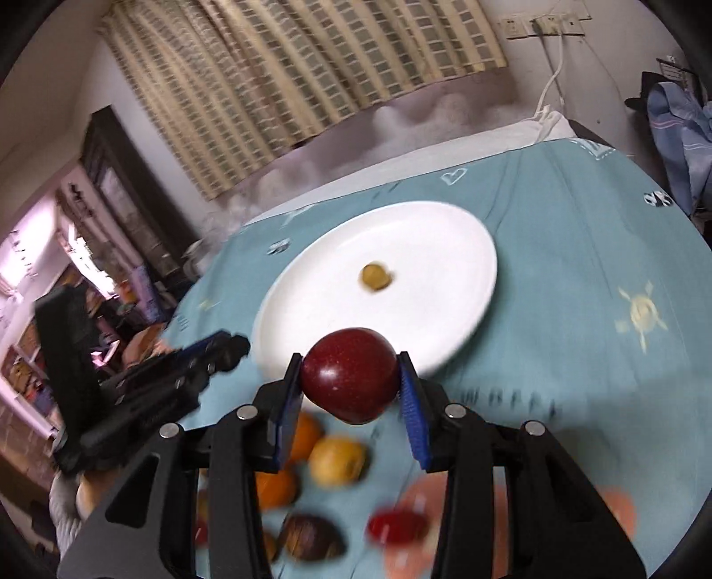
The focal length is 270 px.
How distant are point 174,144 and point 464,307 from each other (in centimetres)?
147.4

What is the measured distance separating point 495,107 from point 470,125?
12.8 centimetres

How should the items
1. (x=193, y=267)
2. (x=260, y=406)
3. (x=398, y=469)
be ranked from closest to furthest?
(x=260, y=406) < (x=398, y=469) < (x=193, y=267)

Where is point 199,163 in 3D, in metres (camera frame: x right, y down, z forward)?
(-0.758, -0.632, 1.093)

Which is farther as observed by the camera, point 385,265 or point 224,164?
point 224,164

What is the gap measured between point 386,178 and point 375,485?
18.94 inches

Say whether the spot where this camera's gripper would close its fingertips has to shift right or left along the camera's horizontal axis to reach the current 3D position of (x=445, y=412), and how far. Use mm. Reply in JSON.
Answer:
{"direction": "right", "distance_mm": 27}

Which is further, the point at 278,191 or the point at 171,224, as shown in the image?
the point at 171,224

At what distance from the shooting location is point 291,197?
1.216 m

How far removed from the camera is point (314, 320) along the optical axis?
0.972ft

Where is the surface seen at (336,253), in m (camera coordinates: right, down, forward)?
(-0.021, -0.049, 0.352)

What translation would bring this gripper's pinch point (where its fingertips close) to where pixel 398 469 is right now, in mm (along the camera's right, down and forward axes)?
(29, 80, 20)

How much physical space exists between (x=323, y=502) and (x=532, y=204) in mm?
333

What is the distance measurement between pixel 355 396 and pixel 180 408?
0.341 feet

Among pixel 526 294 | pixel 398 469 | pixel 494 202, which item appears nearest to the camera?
pixel 398 469

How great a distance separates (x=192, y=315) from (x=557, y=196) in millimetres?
637

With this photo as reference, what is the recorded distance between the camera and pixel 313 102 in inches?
28.75

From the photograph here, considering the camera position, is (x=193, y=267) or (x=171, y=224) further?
(x=171, y=224)

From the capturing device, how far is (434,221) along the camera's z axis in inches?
11.12

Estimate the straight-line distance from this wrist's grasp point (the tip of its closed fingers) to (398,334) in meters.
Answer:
0.107

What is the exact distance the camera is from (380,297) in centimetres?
27.1

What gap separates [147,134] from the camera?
103.9 centimetres

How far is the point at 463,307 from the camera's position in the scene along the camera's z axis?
19.9 centimetres

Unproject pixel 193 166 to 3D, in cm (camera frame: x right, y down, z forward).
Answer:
(-79.6, -62.3, 110.3)

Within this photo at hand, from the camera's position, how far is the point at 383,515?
4.60 inches

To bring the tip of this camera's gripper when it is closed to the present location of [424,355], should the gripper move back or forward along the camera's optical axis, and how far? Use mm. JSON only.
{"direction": "forward", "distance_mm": 64}

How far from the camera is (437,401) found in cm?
8.0
